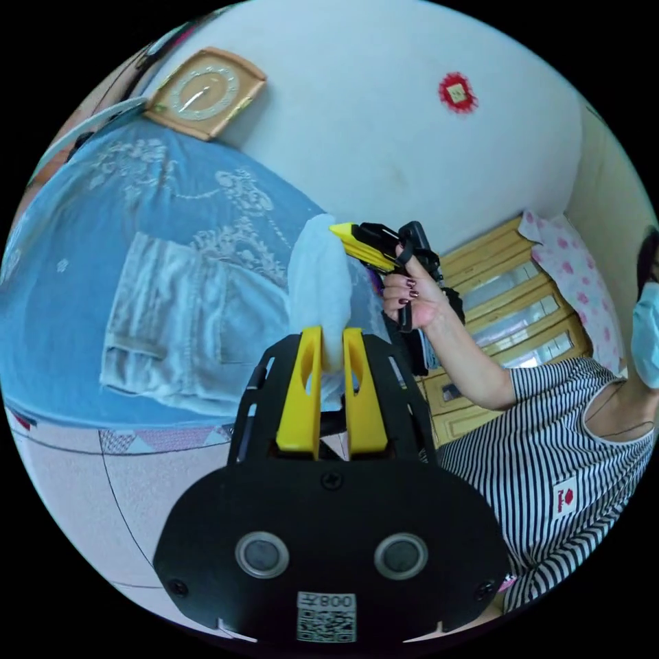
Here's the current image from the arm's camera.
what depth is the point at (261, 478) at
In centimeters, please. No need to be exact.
5 centimeters

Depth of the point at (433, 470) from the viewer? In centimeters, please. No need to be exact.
5 centimeters

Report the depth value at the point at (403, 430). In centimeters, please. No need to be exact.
7 centimeters

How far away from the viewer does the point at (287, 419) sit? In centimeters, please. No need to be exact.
7 centimeters

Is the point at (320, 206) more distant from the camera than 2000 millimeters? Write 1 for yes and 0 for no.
0

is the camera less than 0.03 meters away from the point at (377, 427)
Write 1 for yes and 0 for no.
0

